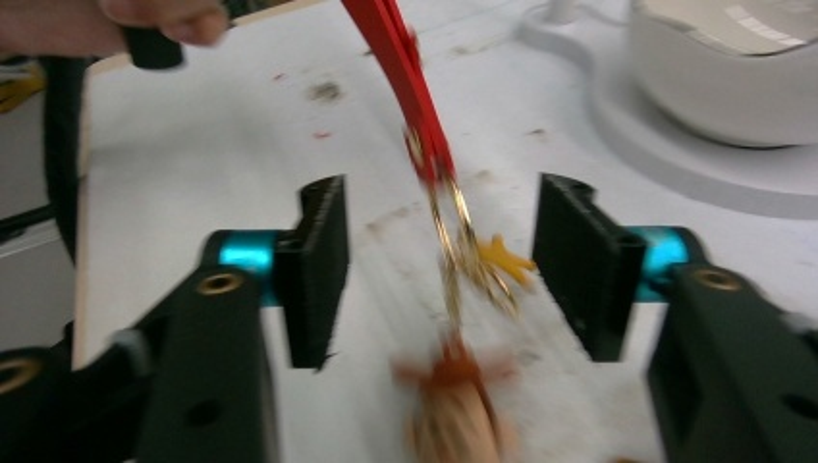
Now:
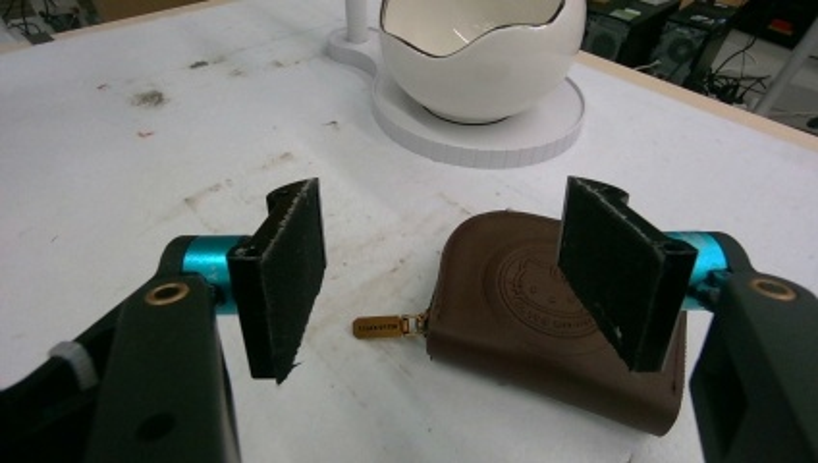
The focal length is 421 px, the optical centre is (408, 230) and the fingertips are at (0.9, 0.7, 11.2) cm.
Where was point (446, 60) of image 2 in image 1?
[750, 60]
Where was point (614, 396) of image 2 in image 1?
out of view
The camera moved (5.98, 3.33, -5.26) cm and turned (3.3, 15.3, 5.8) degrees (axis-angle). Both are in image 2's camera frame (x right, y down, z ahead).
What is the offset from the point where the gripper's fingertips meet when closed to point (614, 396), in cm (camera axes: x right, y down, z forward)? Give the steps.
Same point in image 1: out of view, so can't triangulate
Depth ~ 15.6 cm
Right of the camera = (x - centre x) * depth / focal length = (614 - 408) * 15.6 / 421 = 7.6 cm
Down from the camera = (y - centre y) * depth / focal length = (396 - 230) * 15.6 / 421 = 6.2 cm
From the fingertips = (right, down, depth) - fingertips = (7.6, 6.2, 15.6) - (0.9, 0.7, 11.2) = (6.7, 5.5, 4.4) cm
Between the fingers? no
